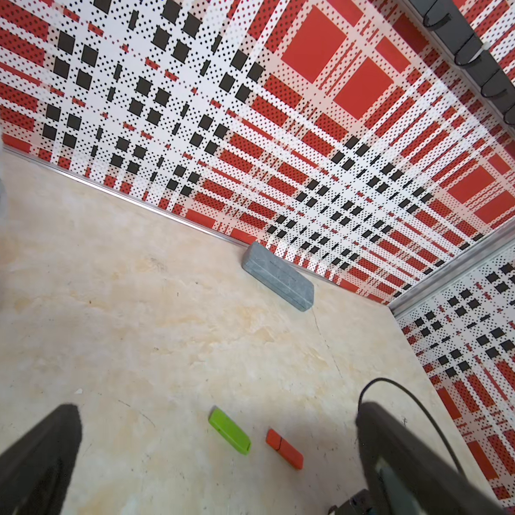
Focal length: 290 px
the orange drive seen at 284,448 sideways distance from gripper - right: 87 mm
up-down alignment to the green drive seen at 229,429, tool frame - down: 245 mm
gripper advance needed to reach the green drive seen at 229,429 - 159 mm
